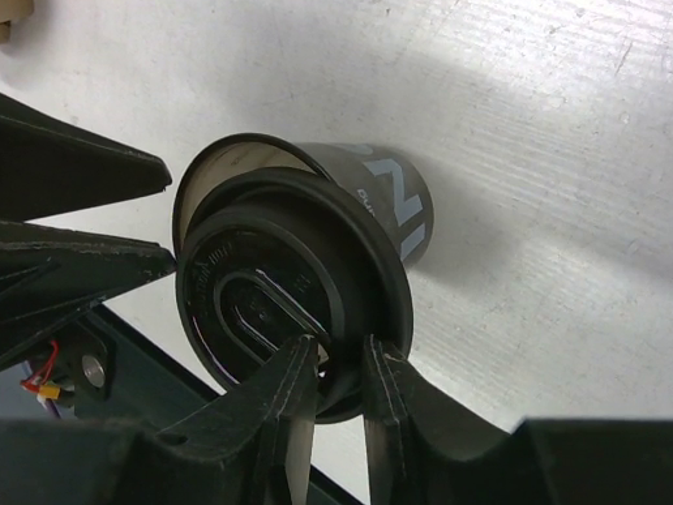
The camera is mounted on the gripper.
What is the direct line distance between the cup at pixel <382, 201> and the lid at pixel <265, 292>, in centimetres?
5.7 cm.
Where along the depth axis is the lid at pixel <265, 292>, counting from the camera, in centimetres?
15.4 cm.
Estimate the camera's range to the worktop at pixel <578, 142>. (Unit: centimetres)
20.2 cm.
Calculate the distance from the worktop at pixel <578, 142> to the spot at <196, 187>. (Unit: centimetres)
14.8 cm.
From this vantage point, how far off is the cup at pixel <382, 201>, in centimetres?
18.4 cm.
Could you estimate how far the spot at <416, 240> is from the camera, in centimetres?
22.2 cm.
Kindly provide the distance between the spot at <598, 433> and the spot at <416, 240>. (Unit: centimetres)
18.8 cm.
